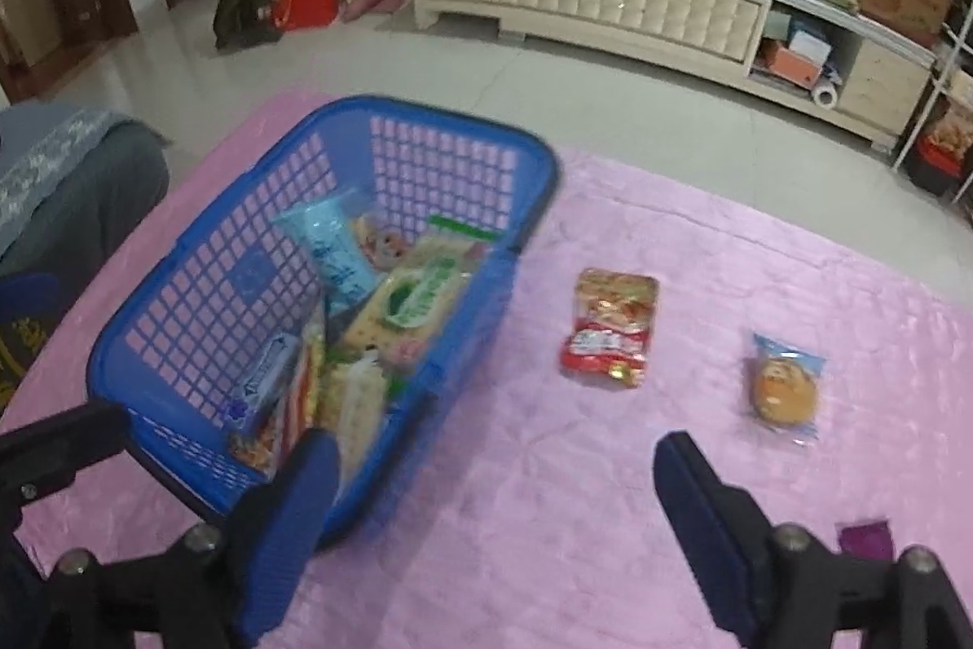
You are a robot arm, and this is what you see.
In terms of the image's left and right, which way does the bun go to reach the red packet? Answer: left
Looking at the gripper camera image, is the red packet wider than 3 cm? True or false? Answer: True.
